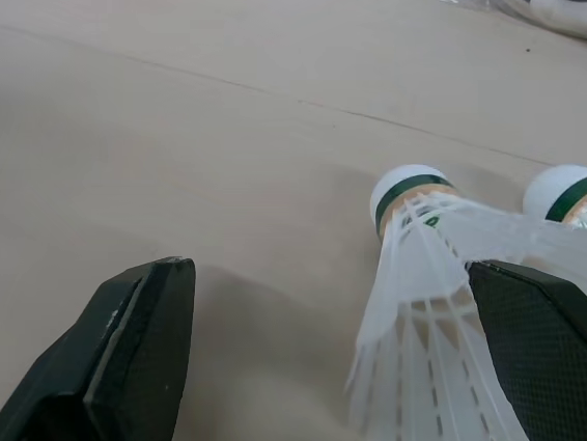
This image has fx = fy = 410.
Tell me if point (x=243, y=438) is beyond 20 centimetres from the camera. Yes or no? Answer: no
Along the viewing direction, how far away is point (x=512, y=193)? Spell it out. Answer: seventeen centimetres
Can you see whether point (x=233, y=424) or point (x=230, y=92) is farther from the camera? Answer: point (x=230, y=92)
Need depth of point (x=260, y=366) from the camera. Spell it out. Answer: ten centimetres
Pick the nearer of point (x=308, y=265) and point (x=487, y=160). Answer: point (x=308, y=265)
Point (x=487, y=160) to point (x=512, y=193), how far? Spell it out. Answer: two centimetres
